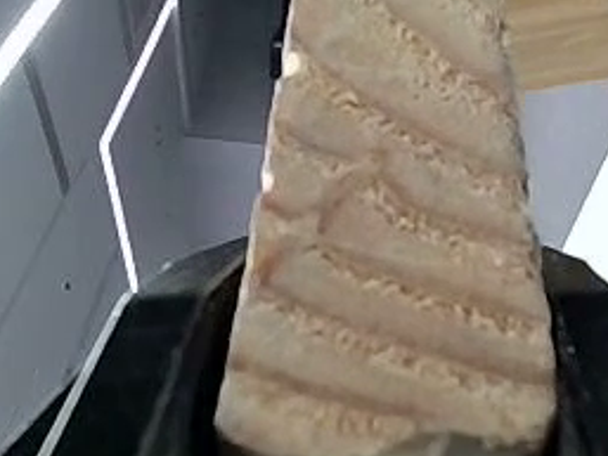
- Camera distance of pixel column 597, row 346? Give it in centimeters. No need to be exact.
- Approximately 6 centimeters
- Kindly provide the distance between pixel column 396, row 1 and pixel column 351, row 270. Give it in centimeters. No need to be exact.
- Approximately 4 centimeters
- What's the z-distance of pixel column 351, row 270 from the camera? Give it in centimeters. No need to be exact.
- Approximately 7 centimeters
- From the camera, how far is pixel column 358, row 38? Give it in centimeters. No need to be exact.
- Approximately 8 centimeters
- What's the camera's distance to pixel column 268, row 329? Give it in centimeters. No need to be exact.
- Approximately 7 centimeters
- What depth would a depth sensor at the camera report for pixel column 448, row 426? Give it in centimeters. No need to be exact.
- Approximately 6 centimeters
- distance from camera to pixel column 396, row 1? Give it in centimeters. No need to be exact.
- Approximately 9 centimeters
